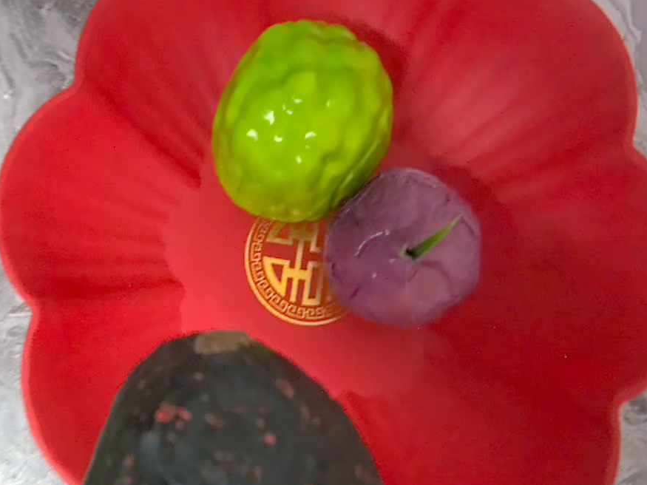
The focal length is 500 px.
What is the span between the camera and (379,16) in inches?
9.20

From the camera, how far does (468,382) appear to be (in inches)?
8.84

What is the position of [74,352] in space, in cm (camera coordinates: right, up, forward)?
(-9.9, -4.1, 17.8)

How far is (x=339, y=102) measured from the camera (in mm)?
176

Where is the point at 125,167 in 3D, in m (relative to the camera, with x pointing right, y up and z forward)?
(-0.090, 0.032, 0.212)

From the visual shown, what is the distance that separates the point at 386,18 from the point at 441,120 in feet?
0.16

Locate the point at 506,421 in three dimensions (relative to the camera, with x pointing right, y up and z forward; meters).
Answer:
(0.068, -0.066, 0.210)

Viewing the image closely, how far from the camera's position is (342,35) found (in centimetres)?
18.8

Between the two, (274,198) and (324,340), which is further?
(324,340)

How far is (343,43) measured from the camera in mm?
184

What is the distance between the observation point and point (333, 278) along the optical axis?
7.95 inches

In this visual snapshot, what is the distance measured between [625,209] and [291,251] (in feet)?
0.41

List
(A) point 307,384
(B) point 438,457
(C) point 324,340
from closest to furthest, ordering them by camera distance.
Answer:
(A) point 307,384 < (B) point 438,457 < (C) point 324,340

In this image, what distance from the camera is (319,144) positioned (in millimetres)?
178

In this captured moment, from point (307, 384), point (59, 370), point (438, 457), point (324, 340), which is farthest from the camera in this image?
point (324, 340)

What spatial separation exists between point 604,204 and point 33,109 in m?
0.26

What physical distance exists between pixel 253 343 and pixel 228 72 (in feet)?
0.61

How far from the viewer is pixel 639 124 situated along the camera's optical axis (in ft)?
0.89

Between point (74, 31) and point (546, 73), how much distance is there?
0.22 metres

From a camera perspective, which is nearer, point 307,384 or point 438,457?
point 307,384

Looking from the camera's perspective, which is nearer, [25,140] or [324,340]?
[25,140]

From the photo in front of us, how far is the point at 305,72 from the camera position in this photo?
0.17m

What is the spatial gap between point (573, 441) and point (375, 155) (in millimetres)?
118
